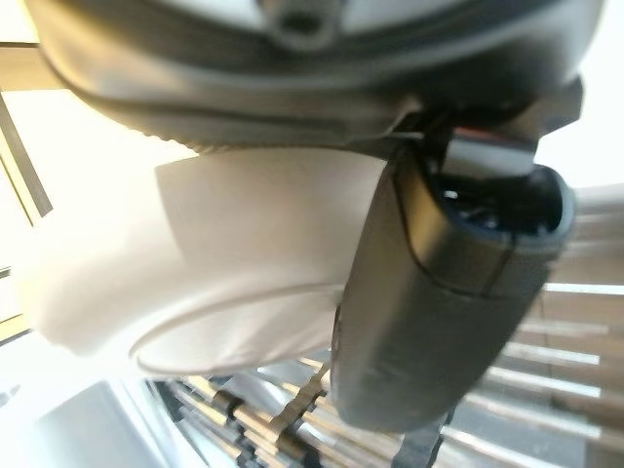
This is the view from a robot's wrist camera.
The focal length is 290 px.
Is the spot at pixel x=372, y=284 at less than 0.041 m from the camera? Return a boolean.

false

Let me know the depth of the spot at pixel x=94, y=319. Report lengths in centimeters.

Roughly 9.7 cm from the viewpoint.

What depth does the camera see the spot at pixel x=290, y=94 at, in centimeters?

That's 5.2 cm.

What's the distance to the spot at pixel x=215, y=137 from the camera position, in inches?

2.6 in or so.

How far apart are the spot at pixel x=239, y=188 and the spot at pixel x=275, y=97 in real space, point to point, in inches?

My estimate is 1.3 in.

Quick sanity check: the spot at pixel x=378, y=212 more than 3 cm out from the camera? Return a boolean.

true

